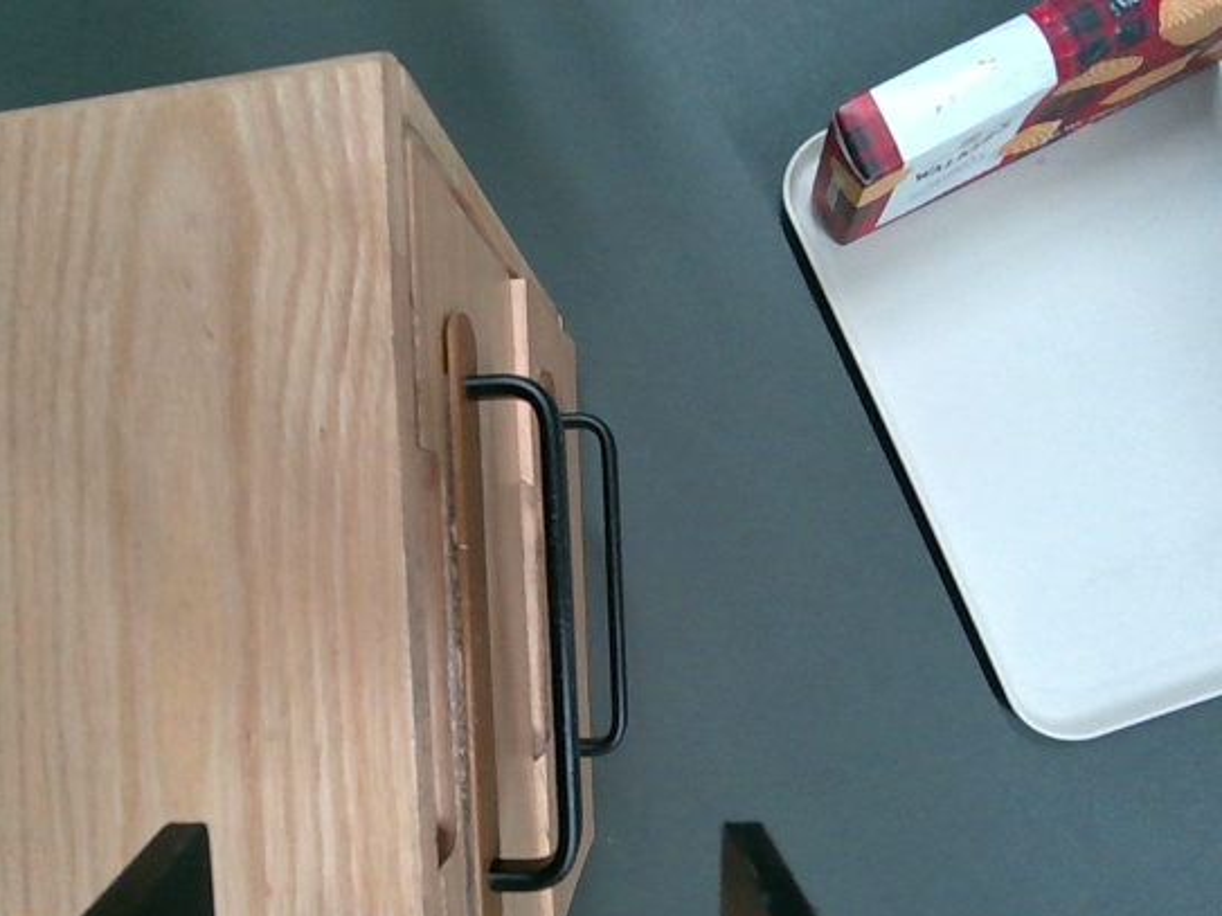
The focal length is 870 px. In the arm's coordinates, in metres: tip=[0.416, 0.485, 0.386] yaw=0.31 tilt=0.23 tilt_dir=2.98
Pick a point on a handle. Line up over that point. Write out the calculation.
Handle: at (563, 633)
Going straight down, the gripper lands at: (567, 695)
Offset right in the image ≈ -0.001 m
Offset up in the image ≈ 0.019 m
Image right, in the arm's axes = (cos(yaw), sin(yaw)) = (cos(0.31), sin(0.31)) = (0.952, 0.305)
Image up, in the arm's axes = (-sin(yaw), cos(yaw)) = (-0.305, 0.952)
Move = offset right × image right + offset up × image up = -0.001 × (0.952, 0.305) + 0.019 × (-0.305, 0.952) = (-0.007, 0.018) m
Goal = tip + move = (0.416, 0.485) + (-0.007, 0.018) = (0.409, 0.503) m
Length of the move = √((-0.007)² + 0.018²) = 0.019 m
Lined up before moving (within 0.02 m)? 0.019 < 0.02, so yes
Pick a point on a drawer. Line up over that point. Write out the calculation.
Drawer: at (498, 451)
Going straight down, the gripper lands at: (567, 695)
Offset right in the image ≈ -0.032 m
Offset up in the image ≈ 0.083 m
Image right, in the arm's axes = (cos(yaw), sin(yaw)) = (cos(0.31), sin(0.31)) = (0.952, 0.305)
Image up, in the arm's axes = (-sin(yaw), cos(yaw)) = (-0.305, 0.952)
Move = offset right × image right + offset up × image up = -0.032 × (0.952, 0.305) + 0.083 × (-0.305, 0.952) = (-0.056, 0.069) m
Goal = tip + move = (0.416, 0.485) + (-0.056, 0.069) = (0.360, 0.554) m
Length of the move = √((-0.056)² + 0.069²) = 0.089 m
Lined up before moving (within 0.02 m)? 0.089 ≥ 0.02, so no
